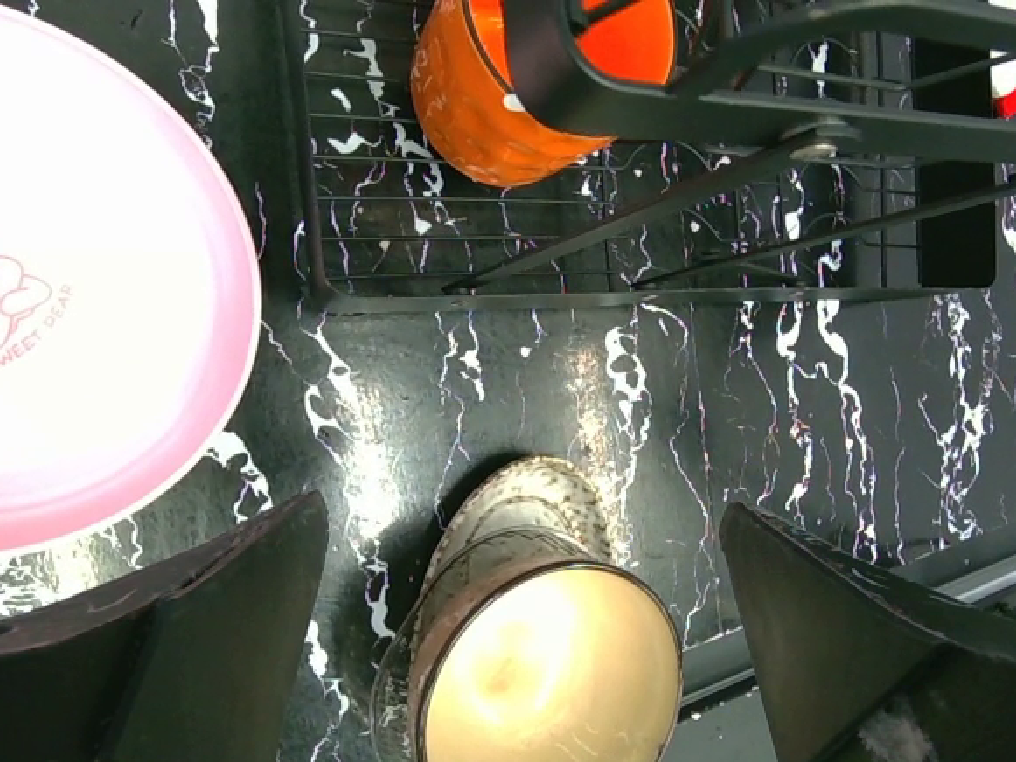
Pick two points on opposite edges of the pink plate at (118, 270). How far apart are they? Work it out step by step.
Real span ≈ 17.2 cm
Edges: (118, 65), (118, 518)
Span in the image = 518 - 65 = 453 px
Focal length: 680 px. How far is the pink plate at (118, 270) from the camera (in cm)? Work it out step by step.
Distance = focal length × real span / span in the image = 680 × 17.2 / 453 = 25.8 cm
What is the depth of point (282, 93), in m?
0.307
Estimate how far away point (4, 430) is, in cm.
26.4
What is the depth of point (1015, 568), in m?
0.576
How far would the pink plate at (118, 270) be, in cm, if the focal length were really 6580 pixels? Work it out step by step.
Distance = focal length × real span / span in the image = 6580 × 17.2 / 453 = 249.8 cm
